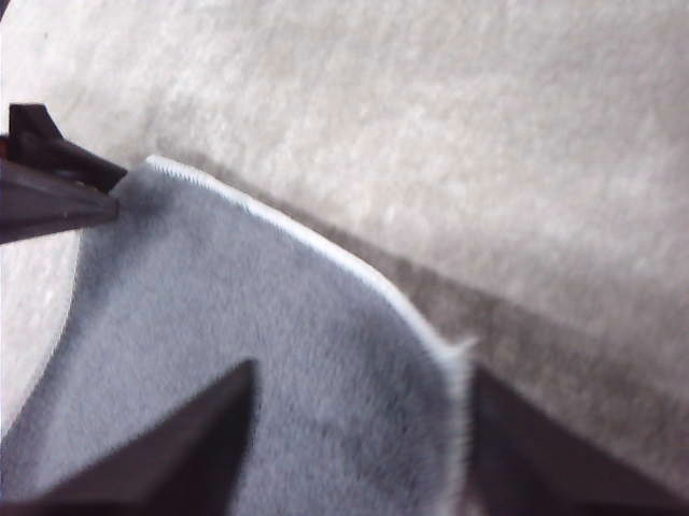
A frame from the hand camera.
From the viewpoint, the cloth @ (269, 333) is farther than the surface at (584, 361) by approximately 6.5 centimetres.
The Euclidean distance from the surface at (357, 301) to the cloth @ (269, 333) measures 4.1 centimetres.
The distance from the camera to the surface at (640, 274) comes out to 11.6 centimetres.
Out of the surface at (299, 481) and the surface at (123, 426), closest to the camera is the surface at (299, 481).
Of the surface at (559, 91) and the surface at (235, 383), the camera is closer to the surface at (235, 383).
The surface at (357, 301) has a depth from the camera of 16.2 centimetres.
